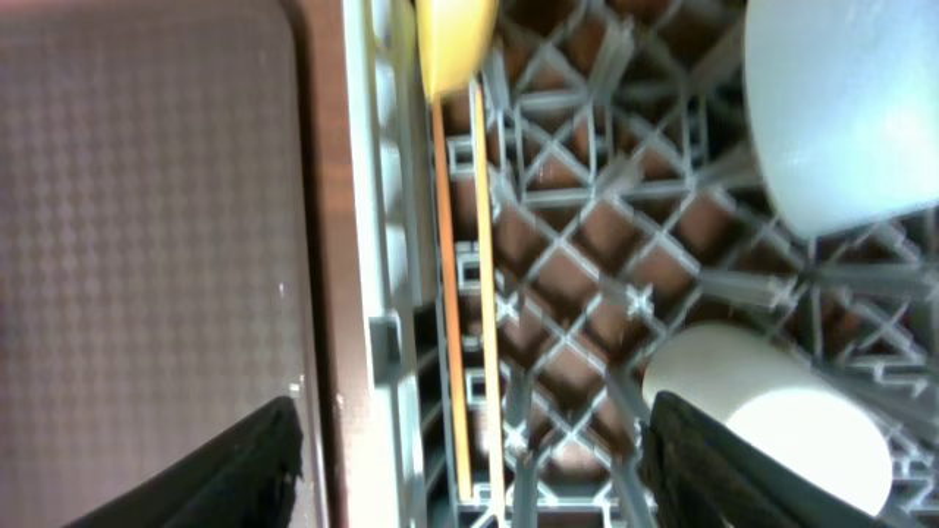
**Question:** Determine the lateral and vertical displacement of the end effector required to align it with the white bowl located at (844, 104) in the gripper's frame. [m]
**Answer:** right: 0.130 m; up: 0.053 m

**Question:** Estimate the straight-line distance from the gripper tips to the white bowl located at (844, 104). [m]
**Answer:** 0.171 m

